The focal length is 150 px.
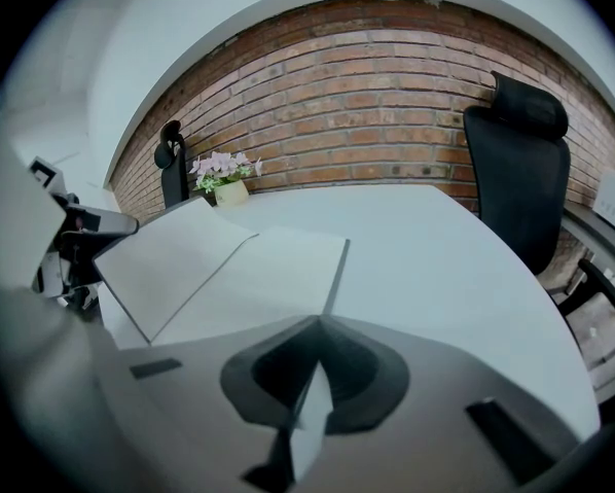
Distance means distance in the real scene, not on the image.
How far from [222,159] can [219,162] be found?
0.015 m

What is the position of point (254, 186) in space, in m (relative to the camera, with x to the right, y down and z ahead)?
(-0.239, -0.264, 0.649)

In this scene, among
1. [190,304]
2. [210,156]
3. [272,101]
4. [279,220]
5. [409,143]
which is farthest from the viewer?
[210,156]

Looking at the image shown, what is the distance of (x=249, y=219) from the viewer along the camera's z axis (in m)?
0.348

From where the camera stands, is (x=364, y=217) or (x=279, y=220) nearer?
(x=364, y=217)

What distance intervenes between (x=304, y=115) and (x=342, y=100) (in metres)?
0.138

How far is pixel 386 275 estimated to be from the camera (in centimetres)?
14.5

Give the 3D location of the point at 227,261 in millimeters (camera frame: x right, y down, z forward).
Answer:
(-111, 22, 205)

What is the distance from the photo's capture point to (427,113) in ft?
1.001

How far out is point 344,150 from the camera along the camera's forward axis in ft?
1.525

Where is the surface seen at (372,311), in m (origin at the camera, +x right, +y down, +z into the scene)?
(0.053, 0.054, 0.117)

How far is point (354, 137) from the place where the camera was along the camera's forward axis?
1.407 ft

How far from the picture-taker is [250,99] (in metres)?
0.435

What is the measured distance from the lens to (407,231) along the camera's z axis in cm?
20.2

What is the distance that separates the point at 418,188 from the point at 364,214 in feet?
0.830

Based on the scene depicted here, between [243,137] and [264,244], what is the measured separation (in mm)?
575

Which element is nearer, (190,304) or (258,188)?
(190,304)

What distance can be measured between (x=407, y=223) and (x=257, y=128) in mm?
620

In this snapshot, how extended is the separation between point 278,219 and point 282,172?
1.162ft

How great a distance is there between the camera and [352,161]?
0.475 meters

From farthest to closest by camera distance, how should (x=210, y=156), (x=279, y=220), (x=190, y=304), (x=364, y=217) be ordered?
(x=210, y=156), (x=279, y=220), (x=364, y=217), (x=190, y=304)

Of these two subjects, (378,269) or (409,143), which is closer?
(378,269)

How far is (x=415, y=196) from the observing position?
1.049 feet
